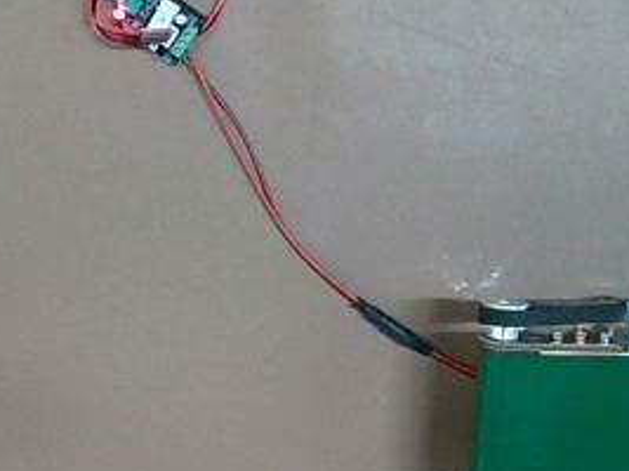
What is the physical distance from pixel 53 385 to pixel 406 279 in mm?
239

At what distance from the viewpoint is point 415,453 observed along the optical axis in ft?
2.05

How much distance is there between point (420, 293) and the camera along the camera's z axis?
612 mm

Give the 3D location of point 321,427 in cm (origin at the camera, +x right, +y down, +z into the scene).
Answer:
(0.4, 12.8, 60.9)

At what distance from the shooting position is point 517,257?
2.040 feet

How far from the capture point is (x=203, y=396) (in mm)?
591

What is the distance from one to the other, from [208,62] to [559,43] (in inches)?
8.69

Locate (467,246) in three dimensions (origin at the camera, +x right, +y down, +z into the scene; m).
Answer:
(0.096, 0.008, 0.615)

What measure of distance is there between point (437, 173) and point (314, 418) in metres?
0.18

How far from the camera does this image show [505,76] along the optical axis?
60.7 centimetres

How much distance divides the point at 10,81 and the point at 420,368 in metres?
0.32

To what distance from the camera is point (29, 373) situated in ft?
1.86

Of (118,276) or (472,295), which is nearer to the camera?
(118,276)

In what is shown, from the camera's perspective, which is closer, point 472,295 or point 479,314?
point 479,314

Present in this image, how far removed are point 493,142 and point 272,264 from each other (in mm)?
160

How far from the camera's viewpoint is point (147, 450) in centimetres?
58.8

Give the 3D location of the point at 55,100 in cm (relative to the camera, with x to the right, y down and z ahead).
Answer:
(-16.0, -8.4, 55.2)

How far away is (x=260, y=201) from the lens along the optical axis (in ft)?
1.92

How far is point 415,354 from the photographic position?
0.62 meters

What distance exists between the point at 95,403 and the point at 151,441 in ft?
0.15
